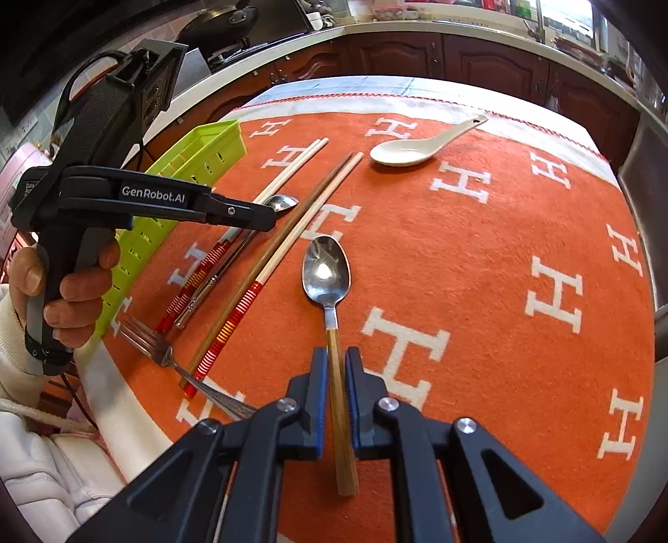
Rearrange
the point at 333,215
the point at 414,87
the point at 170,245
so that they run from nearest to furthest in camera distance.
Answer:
the point at 333,215 → the point at 170,245 → the point at 414,87

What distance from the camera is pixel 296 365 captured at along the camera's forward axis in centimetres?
13.5

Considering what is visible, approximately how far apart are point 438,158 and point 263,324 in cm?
19.9

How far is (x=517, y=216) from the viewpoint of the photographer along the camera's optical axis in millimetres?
148

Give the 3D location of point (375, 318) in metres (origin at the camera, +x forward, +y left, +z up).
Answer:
(0.139, -0.022, -0.017)

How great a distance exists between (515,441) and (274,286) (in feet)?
0.562

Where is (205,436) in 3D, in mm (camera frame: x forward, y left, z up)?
(60, 39, -45)

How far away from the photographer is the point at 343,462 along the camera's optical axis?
94 mm

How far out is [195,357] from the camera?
149mm

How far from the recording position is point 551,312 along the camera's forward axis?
4.42 inches

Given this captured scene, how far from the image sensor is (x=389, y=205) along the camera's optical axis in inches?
6.95

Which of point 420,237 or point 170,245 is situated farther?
point 170,245

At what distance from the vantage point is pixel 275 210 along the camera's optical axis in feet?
0.645

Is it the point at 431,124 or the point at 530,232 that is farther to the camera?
the point at 431,124

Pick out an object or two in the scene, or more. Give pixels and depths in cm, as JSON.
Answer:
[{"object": "fork", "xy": [150, 338], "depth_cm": 15.3}, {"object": "white ceramic spoon", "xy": [411, 148], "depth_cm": 19.6}, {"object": "orange cloth", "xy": [459, 250], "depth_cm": 14.7}]

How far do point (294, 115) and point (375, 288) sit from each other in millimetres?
306

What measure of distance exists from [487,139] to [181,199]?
0.908 ft

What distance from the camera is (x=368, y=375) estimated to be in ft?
0.327
